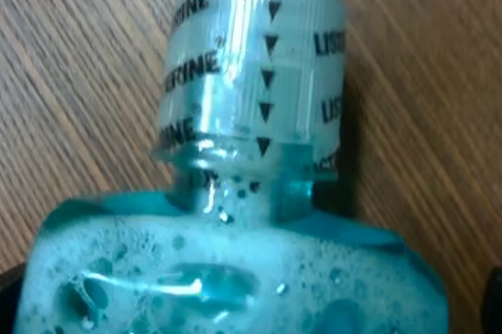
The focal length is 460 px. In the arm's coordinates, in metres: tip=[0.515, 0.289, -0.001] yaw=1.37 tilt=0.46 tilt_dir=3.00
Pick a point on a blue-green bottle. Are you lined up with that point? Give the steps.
Blue-green bottle: at (227, 289)
Where the gripper would land: (263, 288)
Gap right in the picture ~ -0.004 m
Gap up in the picture ~ 0.009 m
Picture right, in the arm's axes = (cos(yaw), sin(yaw)) = (cos(1.37), sin(1.37)) = (0.199, 0.980)
Picture up, in the arm's axes = (-sin(yaw), cos(yaw)) = (-0.980, 0.199)
Move = gap right * picture right + gap up * picture up = -0.004 * (0.199, 0.980) + 0.009 * (-0.980, 0.199) = (-0.010, -0.002) m
Target = tip + move = (0.515, 0.289) + (-0.010, -0.002) = (0.505, 0.287) m
Distance to move = sqrt((-0.010)**2 + (-0.002)**2) = 0.010 m
Lined up (within 0.02 m)? 0.010 < 0.02, so yes
